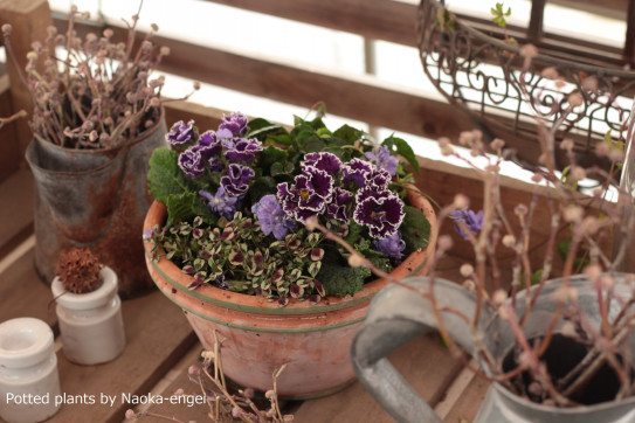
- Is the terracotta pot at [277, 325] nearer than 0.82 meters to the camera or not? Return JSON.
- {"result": false}
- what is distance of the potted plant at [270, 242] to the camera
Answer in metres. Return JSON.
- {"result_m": 1.12}
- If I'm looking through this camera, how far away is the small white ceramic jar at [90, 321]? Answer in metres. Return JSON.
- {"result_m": 1.17}
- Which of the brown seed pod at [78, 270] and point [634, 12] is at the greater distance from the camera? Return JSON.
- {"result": "point [634, 12]"}
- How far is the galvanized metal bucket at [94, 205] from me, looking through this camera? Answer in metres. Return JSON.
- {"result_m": 1.22}
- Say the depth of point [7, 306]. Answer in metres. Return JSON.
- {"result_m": 1.25}
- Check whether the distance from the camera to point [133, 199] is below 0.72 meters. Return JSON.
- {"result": false}
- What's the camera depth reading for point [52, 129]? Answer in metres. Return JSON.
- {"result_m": 1.23}
